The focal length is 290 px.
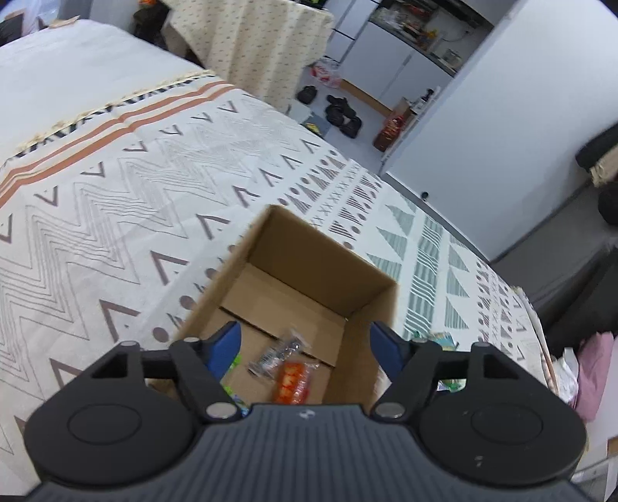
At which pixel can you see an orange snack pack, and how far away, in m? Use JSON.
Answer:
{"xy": [292, 382], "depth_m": 0.243}

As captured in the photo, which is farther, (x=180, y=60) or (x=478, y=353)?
(x=180, y=60)

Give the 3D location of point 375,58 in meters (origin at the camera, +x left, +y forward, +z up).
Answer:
(-0.607, 2.035, 1.740)

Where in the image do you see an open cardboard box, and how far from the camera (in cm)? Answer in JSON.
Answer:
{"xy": [371, 288], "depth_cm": 29.2}

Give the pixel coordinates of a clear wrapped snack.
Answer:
(276, 353)

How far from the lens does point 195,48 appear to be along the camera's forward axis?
0.596 meters

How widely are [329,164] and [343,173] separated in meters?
0.033

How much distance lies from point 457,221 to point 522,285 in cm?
54.8

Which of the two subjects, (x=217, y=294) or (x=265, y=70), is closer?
(x=217, y=294)

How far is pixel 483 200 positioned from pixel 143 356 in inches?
67.01

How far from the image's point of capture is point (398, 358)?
0.100 metres

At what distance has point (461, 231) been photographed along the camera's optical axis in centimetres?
155.5

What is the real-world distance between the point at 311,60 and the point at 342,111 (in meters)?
1.037

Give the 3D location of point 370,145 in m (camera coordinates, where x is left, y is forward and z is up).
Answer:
(-0.432, 1.793, 0.751)

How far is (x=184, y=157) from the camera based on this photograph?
39.3 centimetres

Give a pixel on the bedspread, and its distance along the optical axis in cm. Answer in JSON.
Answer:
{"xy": [116, 216], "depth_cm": 28.4}

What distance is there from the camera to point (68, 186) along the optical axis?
0.269m

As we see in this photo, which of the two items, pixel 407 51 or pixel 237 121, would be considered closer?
pixel 237 121

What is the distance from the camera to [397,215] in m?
0.562

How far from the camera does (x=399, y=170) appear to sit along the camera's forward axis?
1513 millimetres

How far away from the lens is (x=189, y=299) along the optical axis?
27.4cm
